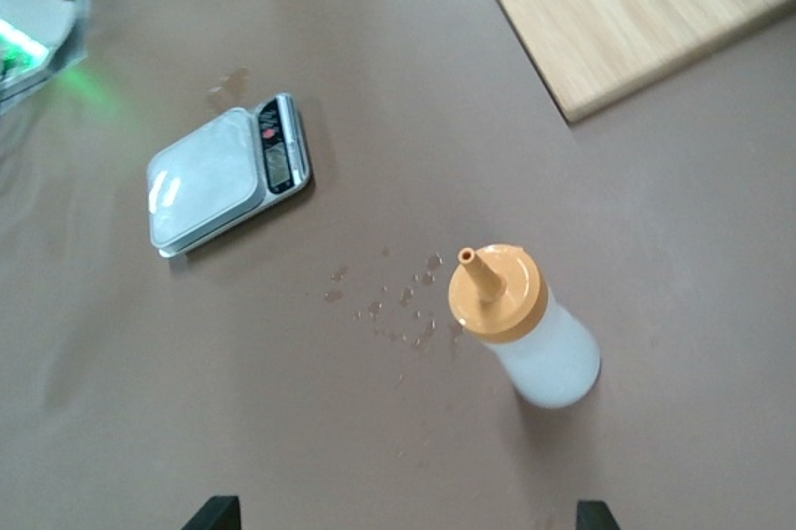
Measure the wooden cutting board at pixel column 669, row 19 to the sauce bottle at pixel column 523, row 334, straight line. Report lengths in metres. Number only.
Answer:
0.368
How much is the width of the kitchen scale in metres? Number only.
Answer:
0.203
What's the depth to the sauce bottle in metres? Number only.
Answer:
0.314
